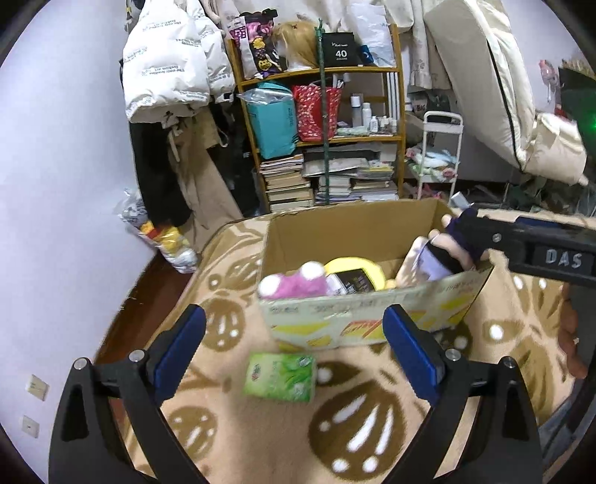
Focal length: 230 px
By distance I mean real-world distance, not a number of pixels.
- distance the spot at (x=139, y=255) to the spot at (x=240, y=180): 640 mm
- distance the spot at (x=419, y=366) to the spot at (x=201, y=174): 1014 mm
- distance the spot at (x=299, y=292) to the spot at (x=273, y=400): 143 mm
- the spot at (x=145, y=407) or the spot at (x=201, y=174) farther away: The spot at (x=201, y=174)
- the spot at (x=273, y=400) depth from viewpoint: 218 mm
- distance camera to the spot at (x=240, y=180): 1077 mm
